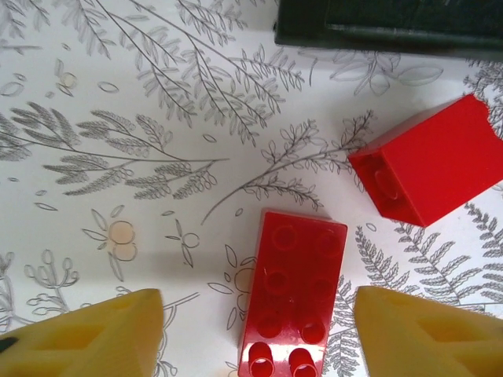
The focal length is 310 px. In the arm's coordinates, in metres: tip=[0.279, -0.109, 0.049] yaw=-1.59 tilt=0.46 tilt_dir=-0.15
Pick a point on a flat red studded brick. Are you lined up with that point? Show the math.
Flat red studded brick: at (295, 294)
Where the gripper would land: (256, 282)
Gap right in the image: about 0.015 m
Gap up in the image: about -0.006 m
Image right, in the arm's axes = (cos(yaw), sin(yaw)) = (cos(-1.59), sin(-1.59)) = (-0.019, -1.000)
Image up, in the arm's axes = (-sin(yaw), cos(yaw)) = (1.000, -0.019)
Move = gap right * image right + gap up * image up = 0.015 * (-0.019, -1.000) + (-0.006) * (1.000, -0.019) = (-0.006, -0.015) m
Goal = tip + move = (0.279, -0.109) + (-0.006, -0.015) = (0.273, -0.124) m
Distance to move = sqrt((-0.006)^2 + (-0.015)^2) = 0.016 m
Lined up (within 0.02 m)? 0.016 < 0.02, so yes
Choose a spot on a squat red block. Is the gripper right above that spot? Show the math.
Squat red block: at (428, 161)
Where the gripper would land: (256, 282)
Gap right in the image: about 0.058 m
Gap up in the image: about 0.042 m
Image right, in the arm's axes = (cos(yaw), sin(yaw)) = (cos(-1.59), sin(-1.59)) = (-0.019, -1.000)
Image up, in the arm's axes = (-sin(yaw), cos(yaw)) = (1.000, -0.019)
Move = gap right * image right + gap up * image up = 0.058 * (-0.019, -1.000) + 0.042 * (1.000, -0.019) = (0.041, -0.059) m
Goal = tip + move = (0.279, -0.109) + (0.041, -0.059) = (0.320, -0.168) m
Distance to move = sqrt(0.041^2 + (-0.059)^2) = 0.072 m
Lined up (within 0.02 m)? 0.072 >= 0.02, so no
